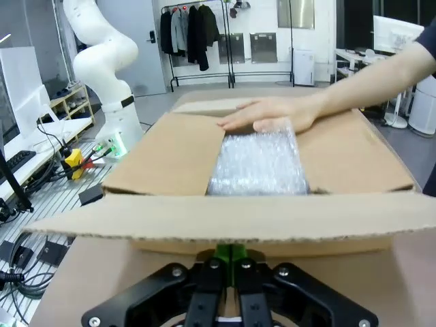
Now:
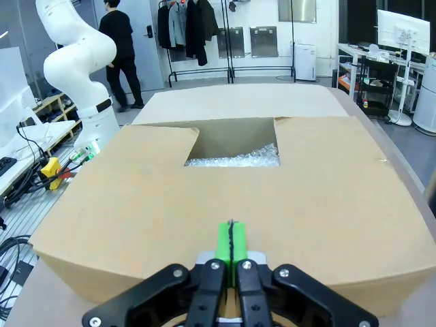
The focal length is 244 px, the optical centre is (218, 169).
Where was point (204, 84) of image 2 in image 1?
[205, 88]
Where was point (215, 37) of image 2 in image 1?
[216, 42]
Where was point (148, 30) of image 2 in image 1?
[151, 36]
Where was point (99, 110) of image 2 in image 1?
[124, 106]
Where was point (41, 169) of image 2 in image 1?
[65, 159]
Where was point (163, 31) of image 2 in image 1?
[166, 37]
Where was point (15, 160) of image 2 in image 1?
[34, 153]
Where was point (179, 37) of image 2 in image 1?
[181, 42]
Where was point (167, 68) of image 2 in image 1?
[169, 73]
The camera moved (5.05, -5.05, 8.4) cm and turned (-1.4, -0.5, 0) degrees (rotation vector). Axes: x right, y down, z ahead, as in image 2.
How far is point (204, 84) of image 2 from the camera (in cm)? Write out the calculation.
Same point in image 1: (205, 88)
Lens distortion: too large to triangulate
Estimated depth ≈ 371.2 cm
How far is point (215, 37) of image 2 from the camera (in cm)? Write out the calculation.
Same point in image 1: (216, 42)
Lens distortion: too large to triangulate
Estimated depth ≈ 347.8 cm
